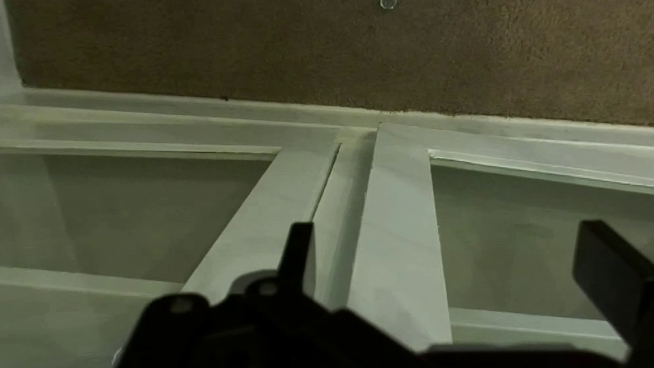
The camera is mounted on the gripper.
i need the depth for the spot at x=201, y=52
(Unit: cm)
70.1 centimeters or so.

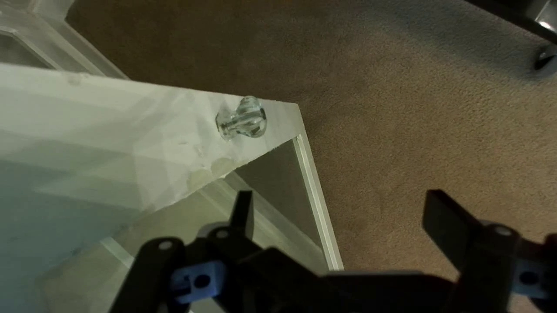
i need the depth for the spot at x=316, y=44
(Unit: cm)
72.9 centimeters or so.

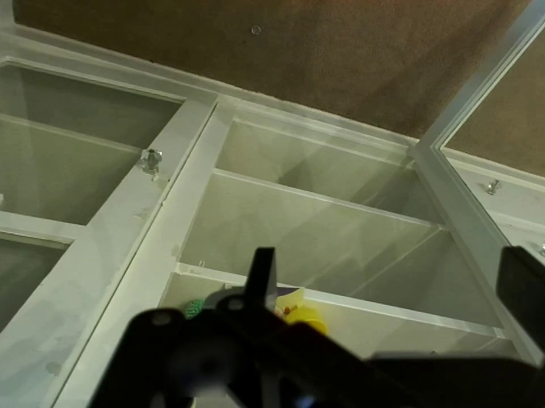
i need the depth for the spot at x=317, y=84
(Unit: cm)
108.0 centimeters or so.

